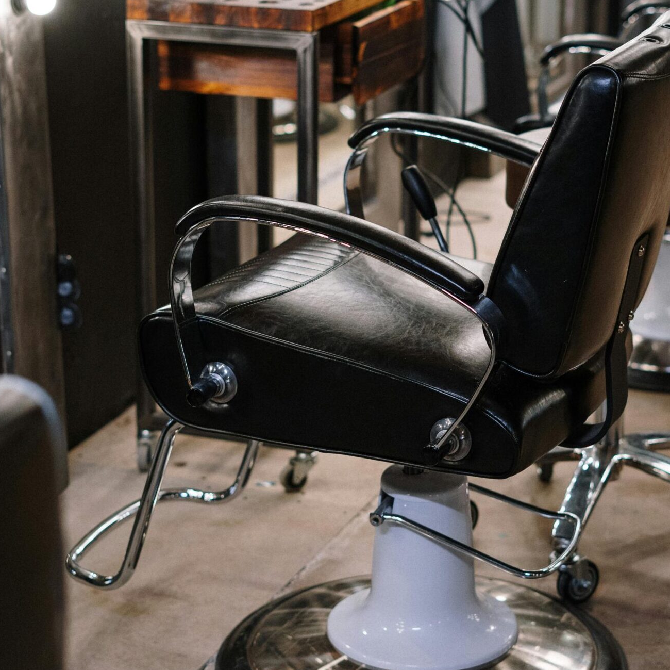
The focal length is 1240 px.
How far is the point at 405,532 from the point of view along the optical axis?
1.74 metres

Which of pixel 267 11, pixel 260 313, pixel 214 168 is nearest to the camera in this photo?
pixel 260 313

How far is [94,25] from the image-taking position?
2.51 meters

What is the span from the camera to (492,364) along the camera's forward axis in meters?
1.37

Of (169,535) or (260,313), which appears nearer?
(260,313)

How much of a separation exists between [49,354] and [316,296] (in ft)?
3.15

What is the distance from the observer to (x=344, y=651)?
5.81 feet

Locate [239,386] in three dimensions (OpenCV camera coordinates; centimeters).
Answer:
(-12, 6, 154)

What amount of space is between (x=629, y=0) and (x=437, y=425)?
4.77 m

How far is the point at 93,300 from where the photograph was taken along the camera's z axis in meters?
2.65

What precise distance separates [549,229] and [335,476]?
125cm

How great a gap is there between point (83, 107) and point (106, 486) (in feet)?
2.50

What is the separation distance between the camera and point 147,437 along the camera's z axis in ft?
8.23

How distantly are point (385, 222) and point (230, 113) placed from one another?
104 cm

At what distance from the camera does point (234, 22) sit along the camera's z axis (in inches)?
88.7

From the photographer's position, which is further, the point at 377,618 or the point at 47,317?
the point at 47,317

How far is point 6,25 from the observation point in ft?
7.09

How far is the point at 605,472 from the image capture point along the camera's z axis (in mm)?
2162

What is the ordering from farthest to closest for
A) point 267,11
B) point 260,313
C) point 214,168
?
point 214,168 > point 267,11 > point 260,313

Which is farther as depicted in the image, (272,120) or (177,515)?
(272,120)

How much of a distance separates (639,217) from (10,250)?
4.10 ft

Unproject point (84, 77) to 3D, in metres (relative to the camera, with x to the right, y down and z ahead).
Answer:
(-0.50, -0.51, 2.51)

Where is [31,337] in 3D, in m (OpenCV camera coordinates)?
(-0.57, 0.00, 2.36)
